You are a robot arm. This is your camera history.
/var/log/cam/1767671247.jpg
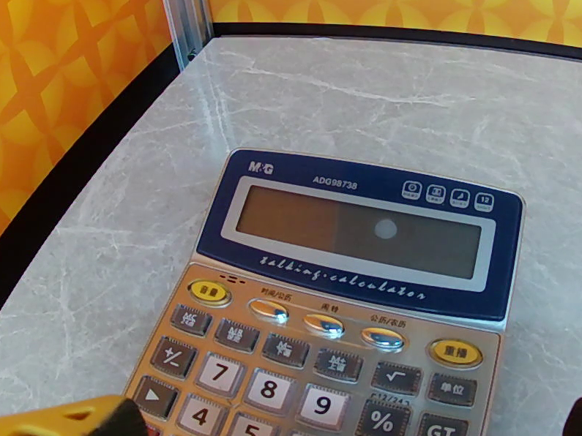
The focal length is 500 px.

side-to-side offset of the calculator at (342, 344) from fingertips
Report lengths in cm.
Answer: right by 0.9 centimetres
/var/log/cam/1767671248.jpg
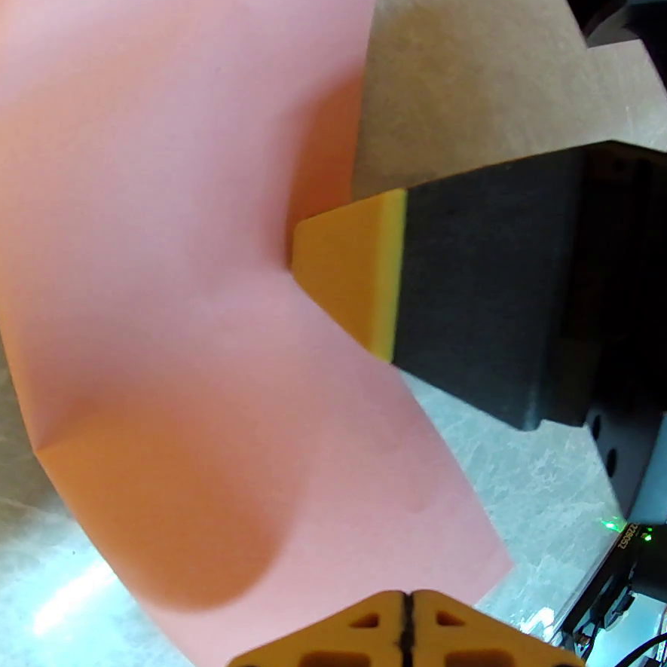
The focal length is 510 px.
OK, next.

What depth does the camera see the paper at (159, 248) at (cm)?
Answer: 10.3 centimetres
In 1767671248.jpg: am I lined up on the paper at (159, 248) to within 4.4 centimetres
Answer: no
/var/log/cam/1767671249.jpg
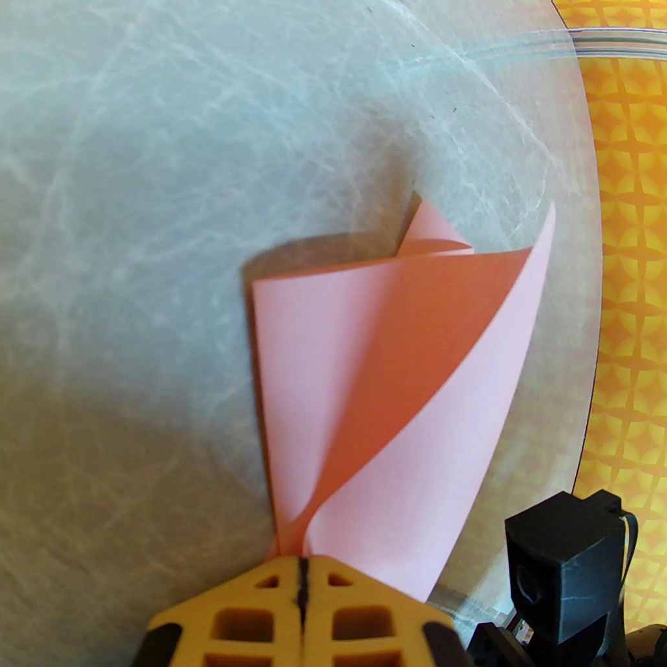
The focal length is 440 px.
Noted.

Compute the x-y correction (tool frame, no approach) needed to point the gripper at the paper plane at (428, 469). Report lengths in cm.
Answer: right by 3.9 centimetres / up by 1.3 centimetres
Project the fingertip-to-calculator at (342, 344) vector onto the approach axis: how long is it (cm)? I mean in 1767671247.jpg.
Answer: 7.0 centimetres
